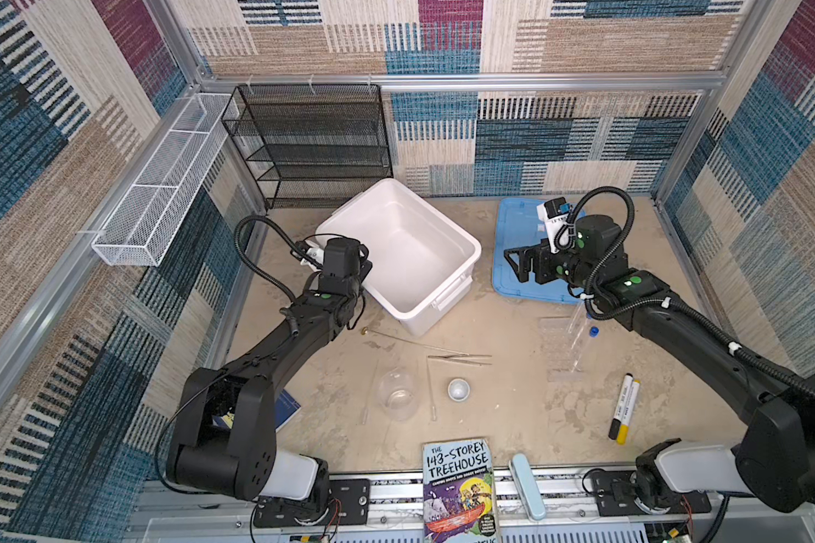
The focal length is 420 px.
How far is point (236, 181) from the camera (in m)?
1.138
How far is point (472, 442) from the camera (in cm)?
78.0
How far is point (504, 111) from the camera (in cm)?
107.0
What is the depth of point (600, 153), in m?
1.187
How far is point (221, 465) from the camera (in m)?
0.426
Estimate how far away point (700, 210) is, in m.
1.104
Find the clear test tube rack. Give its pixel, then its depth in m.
(566, 357), 0.909 m
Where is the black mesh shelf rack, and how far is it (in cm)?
(289, 136), 110.6 cm
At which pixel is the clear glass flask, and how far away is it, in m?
(399, 392), 0.885 m
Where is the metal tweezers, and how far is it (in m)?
(463, 358), 0.918 m
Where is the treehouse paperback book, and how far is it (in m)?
(456, 467), 0.757 m
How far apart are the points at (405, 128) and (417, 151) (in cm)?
8.2
